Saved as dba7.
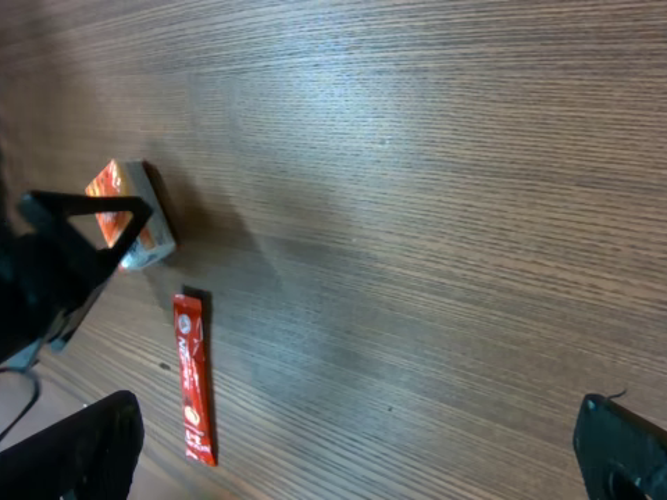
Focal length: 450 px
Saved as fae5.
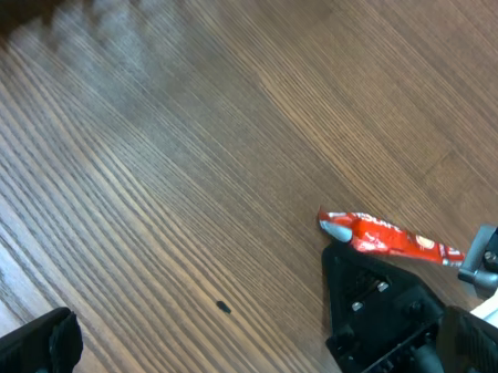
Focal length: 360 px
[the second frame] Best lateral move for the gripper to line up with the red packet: right.
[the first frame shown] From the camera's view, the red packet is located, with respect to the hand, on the left.
